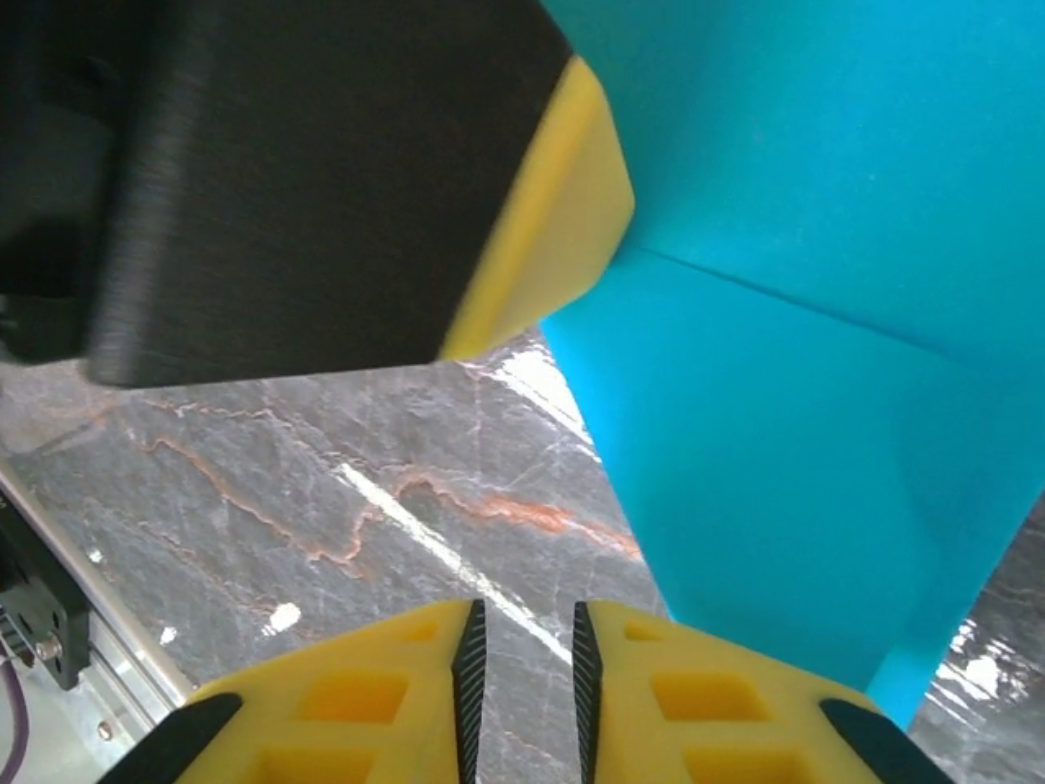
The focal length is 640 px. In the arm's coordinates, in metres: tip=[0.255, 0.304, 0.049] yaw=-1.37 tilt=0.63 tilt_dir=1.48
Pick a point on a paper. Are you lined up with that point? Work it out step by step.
Paper: at (817, 327)
Spot straight below the gripper: (626, 540)
Gap right in the picture ≈ 0.027 m
Gap up in the picture ≈ 0.042 m
Picture right, in the arm's axes = (cos(yaw), sin(yaw)) = (cos(-1.37), sin(-1.37)) = (0.199, -0.980)
Picture up, in the arm's axes = (-sin(yaw), cos(yaw)) = (0.980, 0.199)
Move = gap right × picture right + gap up × picture up = 0.027 × (0.199, -0.980) + 0.042 × (0.980, 0.199) = (0.047, -0.018) m
Target = tip + move = (0.255, 0.304) + (0.047, -0.018) = (0.302, 0.286) m
Length of the move = √(0.047² + (-0.018)²) = 0.050 m
Lined up (within 0.02 m)? 0.050 ≥ 0.02, so no
